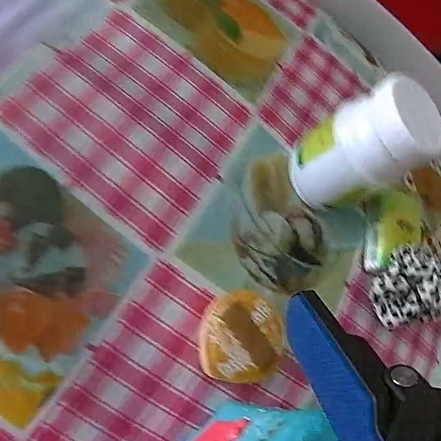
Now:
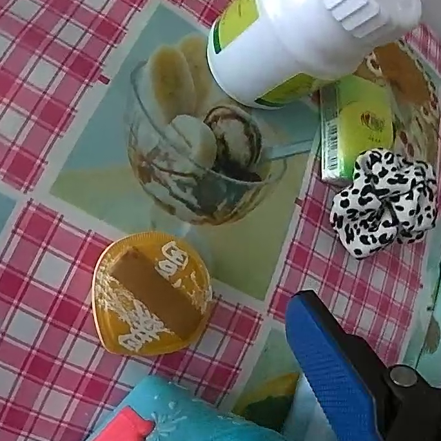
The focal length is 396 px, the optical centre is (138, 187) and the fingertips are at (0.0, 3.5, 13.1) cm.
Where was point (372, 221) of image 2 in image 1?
[401, 300]
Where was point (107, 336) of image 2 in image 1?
[210, 363]
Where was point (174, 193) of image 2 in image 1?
[261, 268]
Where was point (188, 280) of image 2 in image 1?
[270, 329]
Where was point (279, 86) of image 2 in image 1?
[344, 194]
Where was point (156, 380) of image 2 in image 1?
[238, 403]
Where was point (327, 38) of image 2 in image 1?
[379, 162]
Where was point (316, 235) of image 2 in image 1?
[358, 311]
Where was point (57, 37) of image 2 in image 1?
[186, 139]
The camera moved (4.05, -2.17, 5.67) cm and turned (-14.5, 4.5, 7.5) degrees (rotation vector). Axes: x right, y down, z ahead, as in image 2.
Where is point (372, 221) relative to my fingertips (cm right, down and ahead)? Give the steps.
Match in image 1: (401, 300)
Lens distortion: too large to triangulate
Depth by eye ≈ 17.7 cm
Right of the camera ≈ 12.0 cm
Down from the camera ≈ 1.7 cm
Offset = (right, down, depth) − fingertips = (12.0, 1.7, 17.7) − (0.0, 3.5, 13.1) = (12.0, -1.8, 4.6) cm
Would the fingertips close on that exact spot? no
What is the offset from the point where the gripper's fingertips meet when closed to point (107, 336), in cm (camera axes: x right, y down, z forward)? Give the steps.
Match in image 1: (210, 363)
Lens distortion: too large to triangulate
Depth by eye ≈ 14.2 cm
Right of the camera ≈ -1.2 cm
Down from the camera ≈ 5.6 cm
Offset = (right, down, depth) − fingertips = (-1.2, 5.6, 14.2) − (0.0, 3.5, 13.1) = (-1.2, 2.1, 1.1) cm
Would the fingertips close on that exact spot? no
